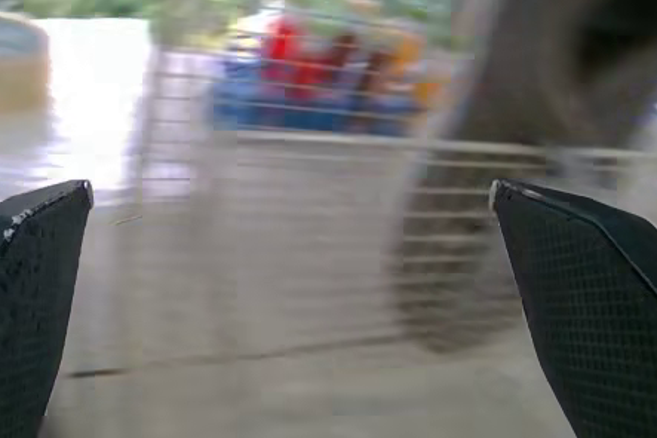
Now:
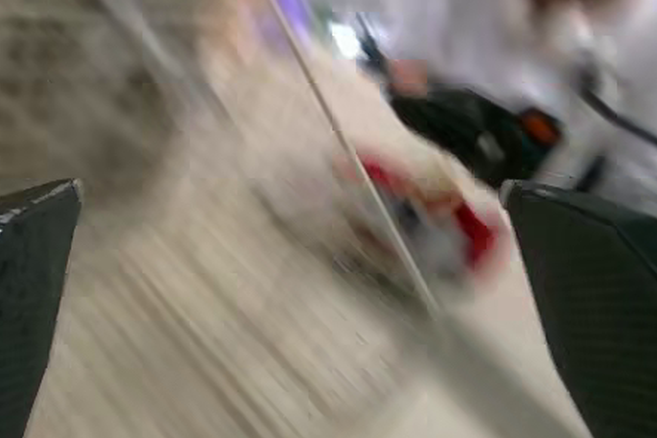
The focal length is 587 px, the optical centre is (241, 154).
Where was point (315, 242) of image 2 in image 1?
hidden
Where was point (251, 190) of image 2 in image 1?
hidden
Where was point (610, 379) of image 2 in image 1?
on the gripper
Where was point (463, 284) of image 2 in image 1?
out of view
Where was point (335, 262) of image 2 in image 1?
out of view
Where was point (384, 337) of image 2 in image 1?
out of view
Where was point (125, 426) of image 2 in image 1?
out of view
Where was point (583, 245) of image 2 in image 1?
on the gripper
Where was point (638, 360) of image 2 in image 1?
on the gripper
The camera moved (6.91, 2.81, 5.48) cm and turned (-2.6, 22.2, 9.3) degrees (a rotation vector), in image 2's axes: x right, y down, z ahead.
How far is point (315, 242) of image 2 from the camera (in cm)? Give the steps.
Same point in image 1: hidden, so can't triangulate
Depth ≈ 39.7 cm
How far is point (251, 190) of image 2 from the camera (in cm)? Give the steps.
Same point in image 1: hidden, so can't triangulate
Depth ≈ 41.9 cm
